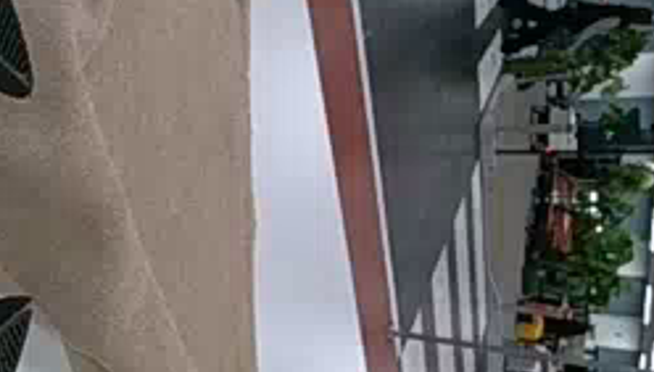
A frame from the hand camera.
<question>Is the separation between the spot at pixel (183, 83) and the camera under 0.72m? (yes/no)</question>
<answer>yes</answer>
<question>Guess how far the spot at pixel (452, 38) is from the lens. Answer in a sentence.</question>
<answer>That's 5.35m.</answer>
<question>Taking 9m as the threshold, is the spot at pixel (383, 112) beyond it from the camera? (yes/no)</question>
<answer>no</answer>
